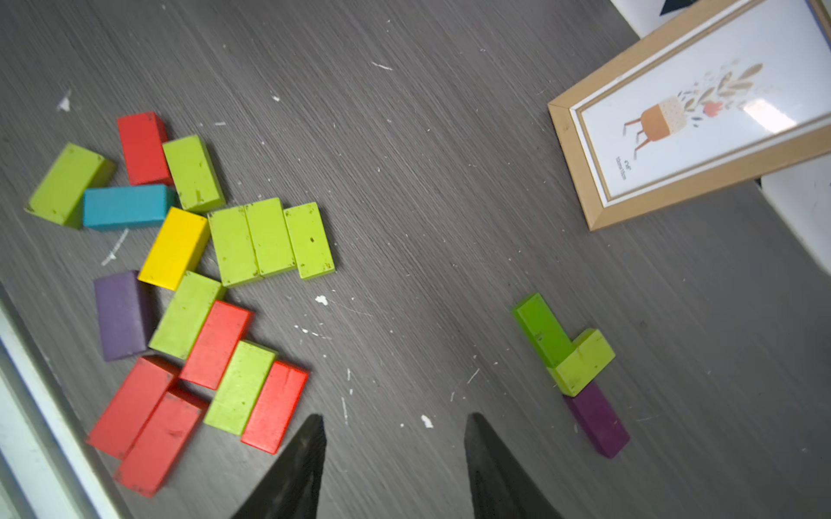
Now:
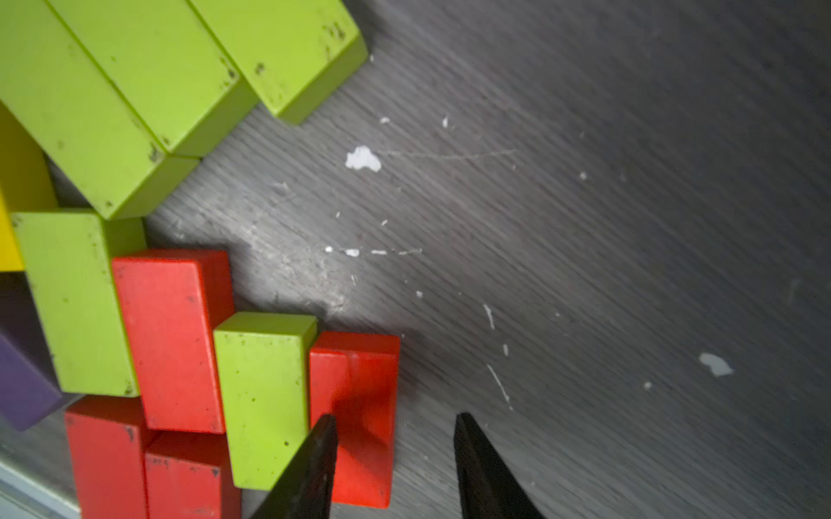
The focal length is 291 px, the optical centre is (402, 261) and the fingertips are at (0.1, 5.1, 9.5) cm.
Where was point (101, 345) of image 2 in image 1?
[185, 331]
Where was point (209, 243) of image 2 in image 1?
[249, 307]
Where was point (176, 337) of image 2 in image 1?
[221, 338]
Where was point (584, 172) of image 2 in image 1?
[392, 330]
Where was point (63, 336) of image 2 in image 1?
[170, 322]
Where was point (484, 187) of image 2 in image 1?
[359, 323]
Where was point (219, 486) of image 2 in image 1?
[195, 419]
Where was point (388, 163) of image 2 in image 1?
[330, 304]
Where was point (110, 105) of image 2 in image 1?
[249, 255]
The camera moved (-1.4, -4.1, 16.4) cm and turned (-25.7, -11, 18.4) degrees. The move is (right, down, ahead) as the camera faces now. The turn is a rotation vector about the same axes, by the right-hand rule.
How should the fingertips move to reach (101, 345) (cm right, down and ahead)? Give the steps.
Same point in image 1: (185, 331)
Lens distortion: small
Without the rotation = (185, 331) rotated by (25.7, 11, -18.4) degrees = (277, 248)
Disparity in x = 277 - 101 = 176 px
Pixels from centre = 277 - 402 = -125 px
Depth = (focal length * move right - pixels from centre * move ahead) / disparity = (291 * (-1.4) - (-125) * 16.4) / 176 = (-407.4 - (-2050)) / 176 = 1642.6 / 176 = 9.3 cm
Right of the camera ~ -9.6 cm
Down from the camera ~ 2.5 cm
Offset = (right, down, depth) - fingertips = (-9.6, 2.5, 9.3) - (0.1, 5.1, 9.5) = (-9.7, -2.6, -0.2) cm
Is that point where the fingertips would close? no
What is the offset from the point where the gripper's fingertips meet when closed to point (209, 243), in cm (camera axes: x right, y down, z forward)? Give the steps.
Same point in image 1: (249, 307)
Lens distortion: small
Without the rotation = (249, 307) rotated by (25.7, 11, -18.4) degrees = (315, 212)
Disparity in x = 315 - 209 = 106 px
Pixels from centre = 315 - 402 = -87 px
Depth = (focal length * move right - pixels from centre * move ahead) / disparity = (291 * (-1.4) - (-87) * 16.4) / 106 = (-407.4 - (-1426.8)) / 106 = 1019.4 / 106 = 9.6 cm
Right of the camera = (x - centre x) * depth / focal length = (209 - 402) * 9.6 / 291 = -6.4 cm
Down from the camera = (y - centre y) * depth / focal length = (243 - 261) * 9.6 / 291 = -0.6 cm
Offset = (right, down, depth) - fingertips = (-6.4, -0.6, 9.6) - (0.1, 5.1, 9.5) = (-6.5, -5.7, 0.1) cm
Is that point where the fingertips would close? no
